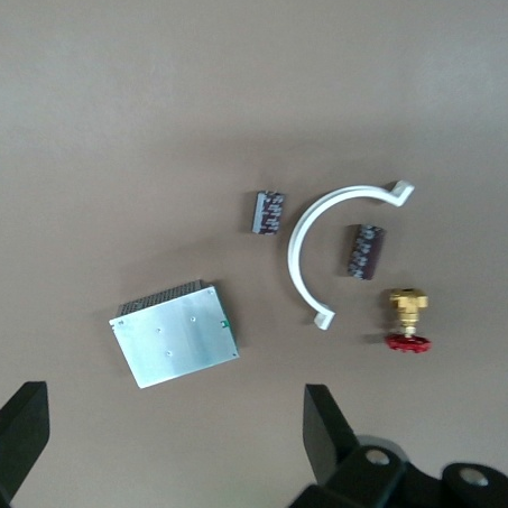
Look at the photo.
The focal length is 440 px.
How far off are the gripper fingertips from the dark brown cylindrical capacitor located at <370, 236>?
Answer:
40.1 cm
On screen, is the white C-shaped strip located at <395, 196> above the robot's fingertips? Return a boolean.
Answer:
true
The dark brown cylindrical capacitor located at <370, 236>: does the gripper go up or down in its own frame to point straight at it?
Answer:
up
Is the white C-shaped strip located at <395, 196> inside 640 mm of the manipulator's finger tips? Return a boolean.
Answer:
true
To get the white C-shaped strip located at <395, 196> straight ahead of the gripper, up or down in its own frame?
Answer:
up
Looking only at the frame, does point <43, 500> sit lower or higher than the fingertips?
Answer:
lower
